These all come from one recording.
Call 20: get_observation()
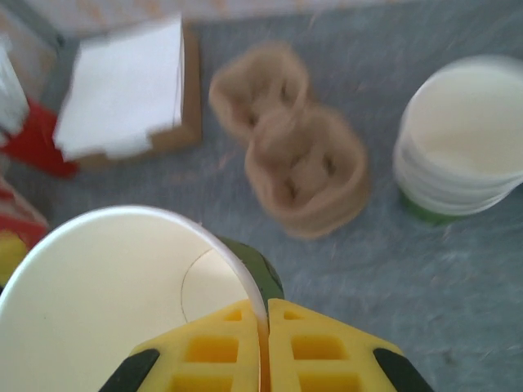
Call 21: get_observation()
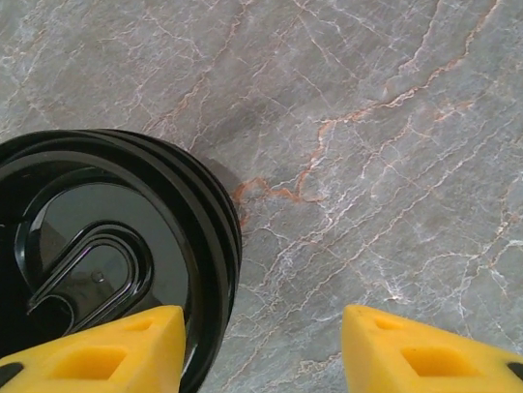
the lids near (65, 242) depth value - 12.6 cm
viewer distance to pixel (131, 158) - 10.4 cm
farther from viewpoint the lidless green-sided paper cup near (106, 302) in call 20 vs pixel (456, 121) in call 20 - pixel (456, 121) in call 20
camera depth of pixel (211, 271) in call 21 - 10.9 cm
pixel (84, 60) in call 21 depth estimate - 17.9 cm
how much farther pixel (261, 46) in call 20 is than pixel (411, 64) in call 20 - 8.9 cm
